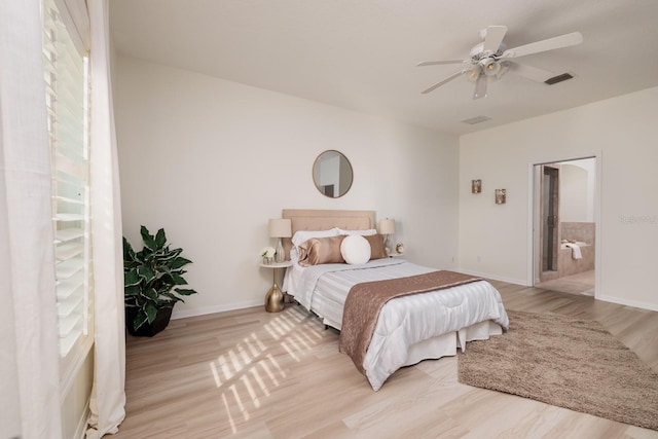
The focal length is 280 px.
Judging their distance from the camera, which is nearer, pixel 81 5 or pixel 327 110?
pixel 81 5

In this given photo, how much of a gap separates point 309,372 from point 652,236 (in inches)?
181

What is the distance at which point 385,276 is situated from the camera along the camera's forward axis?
287 cm

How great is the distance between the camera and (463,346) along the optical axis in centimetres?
247

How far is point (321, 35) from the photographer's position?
2.54 meters

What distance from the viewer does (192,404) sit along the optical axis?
5.89 feet

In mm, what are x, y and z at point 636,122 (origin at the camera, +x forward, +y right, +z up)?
(3658, 4037, 1267)

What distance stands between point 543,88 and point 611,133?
1304 mm

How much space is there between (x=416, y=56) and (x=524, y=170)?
3194 millimetres

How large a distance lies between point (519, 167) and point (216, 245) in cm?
503

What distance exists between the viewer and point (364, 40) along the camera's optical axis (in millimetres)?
2607

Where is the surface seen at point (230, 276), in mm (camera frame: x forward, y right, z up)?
(3492, -1229, -708)

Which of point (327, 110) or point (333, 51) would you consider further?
point (327, 110)

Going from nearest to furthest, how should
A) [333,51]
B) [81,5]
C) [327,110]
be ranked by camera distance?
[81,5] < [333,51] < [327,110]

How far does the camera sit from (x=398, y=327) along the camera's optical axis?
206 centimetres

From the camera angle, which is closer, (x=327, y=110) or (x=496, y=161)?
(x=327, y=110)

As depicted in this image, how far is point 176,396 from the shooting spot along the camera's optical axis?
1866 millimetres

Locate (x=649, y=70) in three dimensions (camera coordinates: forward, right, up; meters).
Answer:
(3.09, 3.55, 1.65)

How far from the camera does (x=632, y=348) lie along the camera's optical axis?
2568mm

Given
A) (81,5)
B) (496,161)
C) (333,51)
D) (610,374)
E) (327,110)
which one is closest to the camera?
(81,5)

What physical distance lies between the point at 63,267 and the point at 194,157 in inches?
85.9

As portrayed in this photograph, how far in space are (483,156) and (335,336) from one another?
14.9ft

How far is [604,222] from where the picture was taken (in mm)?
3912
